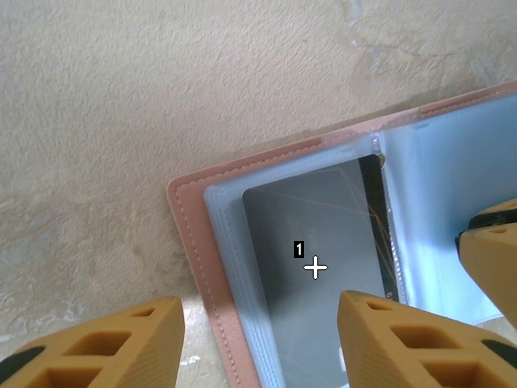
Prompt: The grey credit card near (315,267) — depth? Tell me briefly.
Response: That's 5 in.

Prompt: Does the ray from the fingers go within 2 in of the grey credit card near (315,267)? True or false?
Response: true

